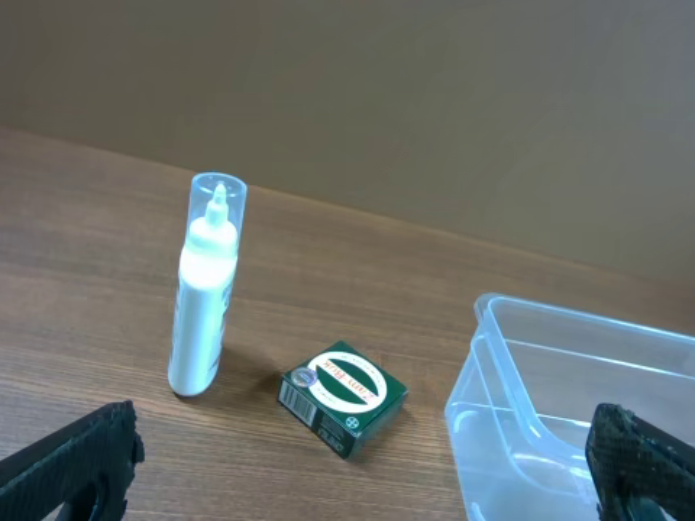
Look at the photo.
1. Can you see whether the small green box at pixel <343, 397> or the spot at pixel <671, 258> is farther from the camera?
spot at pixel <671, 258>
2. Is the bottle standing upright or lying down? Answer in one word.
upright
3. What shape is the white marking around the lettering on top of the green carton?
an oval ring
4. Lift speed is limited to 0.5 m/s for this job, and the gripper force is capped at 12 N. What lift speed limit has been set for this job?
0.5 m/s
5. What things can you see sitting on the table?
a bottle, a small box and a plastic container
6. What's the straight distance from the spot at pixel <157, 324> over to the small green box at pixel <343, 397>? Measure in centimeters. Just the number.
15
